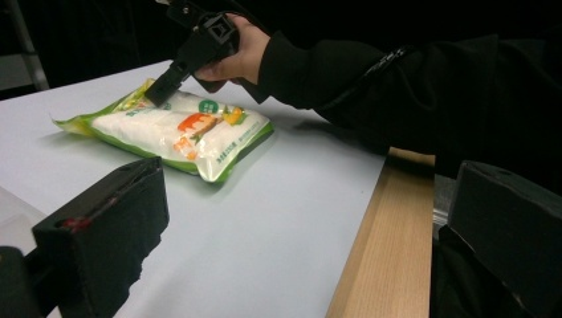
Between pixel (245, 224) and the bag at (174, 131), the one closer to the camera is pixel (245, 224).
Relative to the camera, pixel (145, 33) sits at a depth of 135.4 centimetres.
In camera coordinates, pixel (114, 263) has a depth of 6.3 centimetres.
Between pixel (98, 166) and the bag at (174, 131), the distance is 8.3 centimetres.
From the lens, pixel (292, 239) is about 23.0 centimetres away.
